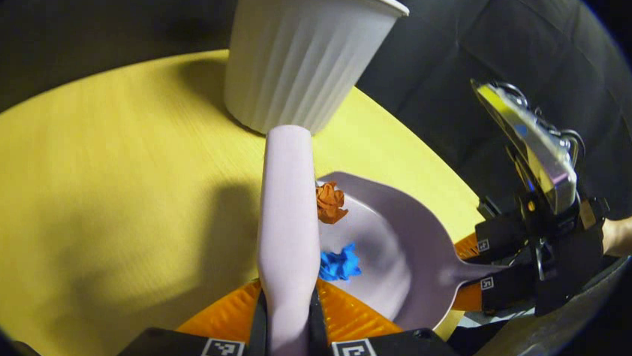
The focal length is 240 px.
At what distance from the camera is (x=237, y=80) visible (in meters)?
0.23

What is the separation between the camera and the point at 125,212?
0.17 metres

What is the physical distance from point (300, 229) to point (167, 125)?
24.5 cm

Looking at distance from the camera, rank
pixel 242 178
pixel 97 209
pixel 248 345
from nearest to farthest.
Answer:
1. pixel 248 345
2. pixel 97 209
3. pixel 242 178

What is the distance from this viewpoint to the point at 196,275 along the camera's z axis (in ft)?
0.56

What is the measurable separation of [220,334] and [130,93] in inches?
14.47

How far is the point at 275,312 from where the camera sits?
98 millimetres

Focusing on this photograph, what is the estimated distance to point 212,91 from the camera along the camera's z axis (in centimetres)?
32.0

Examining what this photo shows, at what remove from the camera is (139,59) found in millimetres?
287

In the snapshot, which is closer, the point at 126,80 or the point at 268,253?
the point at 268,253

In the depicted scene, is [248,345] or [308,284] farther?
[308,284]

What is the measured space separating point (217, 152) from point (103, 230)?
0.16m

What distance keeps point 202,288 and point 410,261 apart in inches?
8.34

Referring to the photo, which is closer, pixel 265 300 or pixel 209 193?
pixel 265 300

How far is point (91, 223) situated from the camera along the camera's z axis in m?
0.15

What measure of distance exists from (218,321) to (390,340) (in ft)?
0.24

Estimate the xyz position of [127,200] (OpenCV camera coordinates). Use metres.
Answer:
(-0.182, 0.026, 0.180)

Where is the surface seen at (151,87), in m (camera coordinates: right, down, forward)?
(-0.246, -0.158, 0.279)

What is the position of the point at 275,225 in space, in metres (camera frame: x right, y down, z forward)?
(-0.021, 0.028, 0.120)

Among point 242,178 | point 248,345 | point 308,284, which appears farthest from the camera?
point 242,178

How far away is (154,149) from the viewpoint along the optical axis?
0.23 meters

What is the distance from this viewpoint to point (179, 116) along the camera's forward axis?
0.881 feet

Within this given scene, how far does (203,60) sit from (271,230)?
1.365 ft
